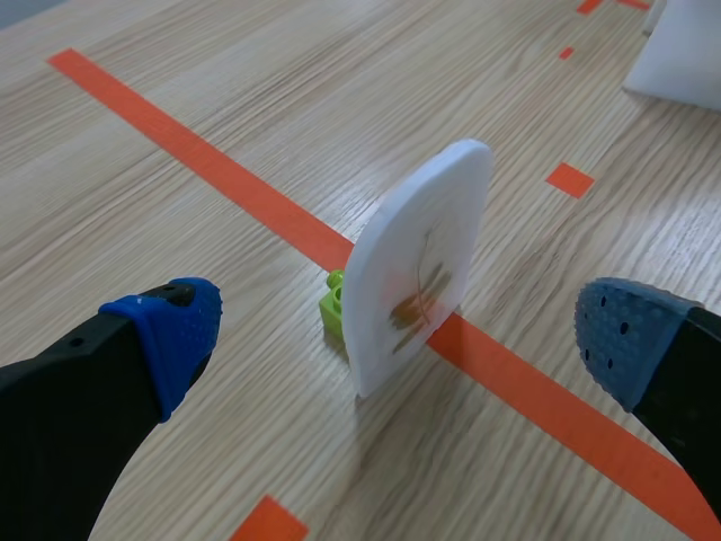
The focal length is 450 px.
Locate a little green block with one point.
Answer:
(335, 304)

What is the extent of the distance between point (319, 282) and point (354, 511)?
96 millimetres

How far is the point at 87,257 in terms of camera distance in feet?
0.707

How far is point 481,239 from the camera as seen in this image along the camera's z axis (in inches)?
8.49

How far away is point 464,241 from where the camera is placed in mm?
151

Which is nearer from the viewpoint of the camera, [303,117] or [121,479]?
[121,479]

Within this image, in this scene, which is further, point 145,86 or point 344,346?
point 145,86

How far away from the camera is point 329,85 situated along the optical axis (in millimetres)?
282

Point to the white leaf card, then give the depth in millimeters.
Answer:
(417, 265), 132 millimeters

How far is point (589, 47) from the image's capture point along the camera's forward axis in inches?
11.76

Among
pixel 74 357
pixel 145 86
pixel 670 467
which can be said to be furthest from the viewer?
pixel 145 86

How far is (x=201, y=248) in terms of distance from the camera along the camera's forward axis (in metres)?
0.216

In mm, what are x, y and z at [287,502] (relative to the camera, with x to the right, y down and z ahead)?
(-27, 80, 157)

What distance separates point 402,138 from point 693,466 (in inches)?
8.34

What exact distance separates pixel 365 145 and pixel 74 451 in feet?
0.704

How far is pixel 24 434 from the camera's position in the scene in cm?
6.0

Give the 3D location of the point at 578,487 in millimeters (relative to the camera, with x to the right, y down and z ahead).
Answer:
(77, 75, 157)

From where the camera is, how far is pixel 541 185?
23.4 cm

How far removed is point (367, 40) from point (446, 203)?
23.7 centimetres
